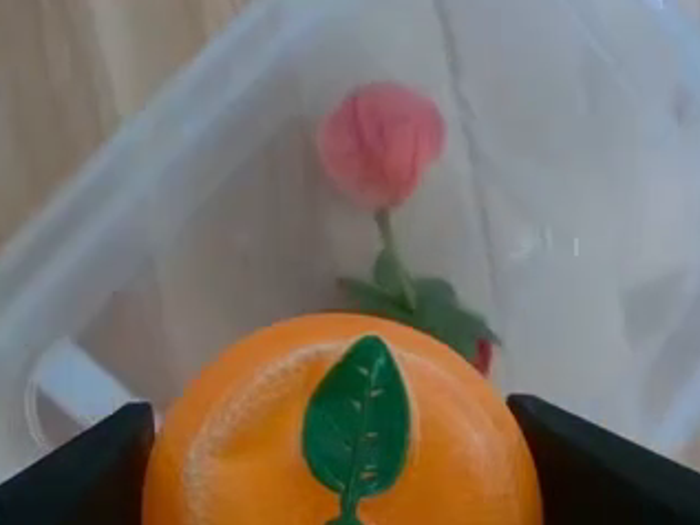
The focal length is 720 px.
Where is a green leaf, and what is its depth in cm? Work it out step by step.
Pixel: (358, 406)
Opposite edges: (303, 450), (407, 450)
Span in pixels = 407 - 303 = 104 px
True span ≈ 1.1 cm
Distance = focal length * true span / span in pixels = 720 * 1.1 / 104 = 7.6 cm
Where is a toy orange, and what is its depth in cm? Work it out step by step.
Pixel: (345, 521)
Opposite edges: (144, 504), (539, 504)
Span in pixels = 539 - 144 = 395 px
True span ≈ 4.6 cm
Distance = focal length * true span / span in pixels = 720 * 4.6 / 395 = 8.4 cm
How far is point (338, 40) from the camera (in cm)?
17.4
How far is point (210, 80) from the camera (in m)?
0.17
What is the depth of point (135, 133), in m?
0.16
